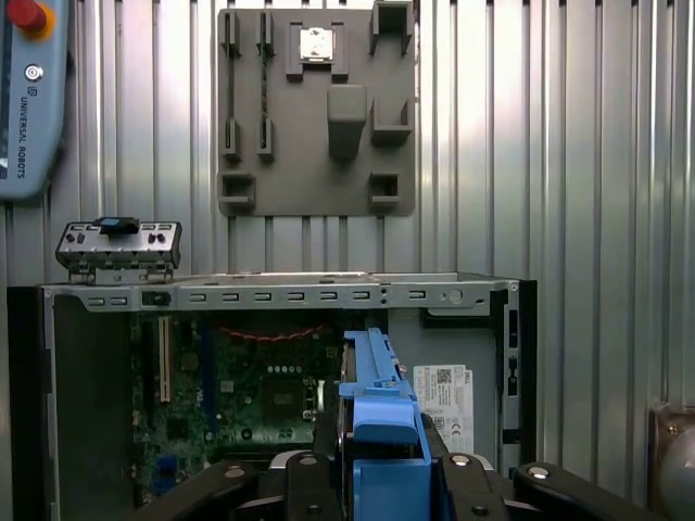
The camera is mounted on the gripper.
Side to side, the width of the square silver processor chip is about 3 centimetres.
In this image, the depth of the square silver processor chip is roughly 44 centimetres.
